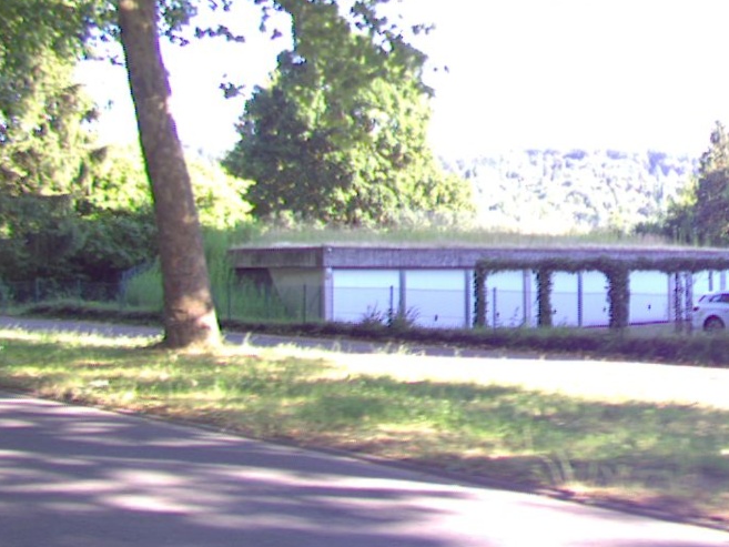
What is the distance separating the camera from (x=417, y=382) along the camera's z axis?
12.4m

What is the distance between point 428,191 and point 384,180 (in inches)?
109

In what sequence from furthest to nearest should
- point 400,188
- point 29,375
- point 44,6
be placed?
point 400,188
point 44,6
point 29,375

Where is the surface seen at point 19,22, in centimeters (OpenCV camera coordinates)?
(-670, -492, 2434)

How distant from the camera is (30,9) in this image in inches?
1033

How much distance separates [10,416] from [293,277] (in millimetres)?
22667

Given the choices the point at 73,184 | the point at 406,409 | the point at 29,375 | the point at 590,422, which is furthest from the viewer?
the point at 73,184

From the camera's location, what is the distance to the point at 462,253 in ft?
118

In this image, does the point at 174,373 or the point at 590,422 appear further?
the point at 174,373

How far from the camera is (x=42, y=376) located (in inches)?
549

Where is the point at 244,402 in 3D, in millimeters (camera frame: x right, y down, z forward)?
(-1079, 1193, 11100)

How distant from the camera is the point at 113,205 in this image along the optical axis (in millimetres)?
44284

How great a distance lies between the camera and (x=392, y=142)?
188 ft

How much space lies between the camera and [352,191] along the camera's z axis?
60.9 m

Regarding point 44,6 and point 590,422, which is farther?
point 44,6

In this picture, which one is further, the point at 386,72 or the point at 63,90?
the point at 63,90

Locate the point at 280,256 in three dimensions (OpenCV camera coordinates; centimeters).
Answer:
(-238, -49, 3480)

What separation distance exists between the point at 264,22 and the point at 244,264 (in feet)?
71.6

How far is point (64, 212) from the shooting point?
42854mm

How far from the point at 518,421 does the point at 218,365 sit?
620 cm

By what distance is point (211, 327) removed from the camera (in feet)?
53.2

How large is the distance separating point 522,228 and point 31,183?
58.4ft

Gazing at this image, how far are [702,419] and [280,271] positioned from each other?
26.3 metres
